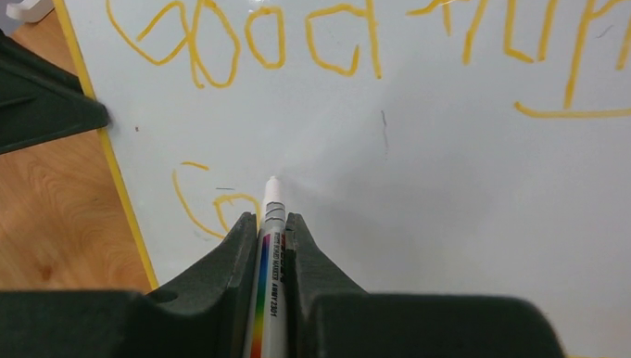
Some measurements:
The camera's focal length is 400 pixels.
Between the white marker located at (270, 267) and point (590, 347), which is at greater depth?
Point (590, 347)

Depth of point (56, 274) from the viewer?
About 34.2 centimetres

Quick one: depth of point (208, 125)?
About 20.3 centimetres

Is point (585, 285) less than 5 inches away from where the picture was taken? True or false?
False

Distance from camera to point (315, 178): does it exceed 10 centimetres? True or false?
True

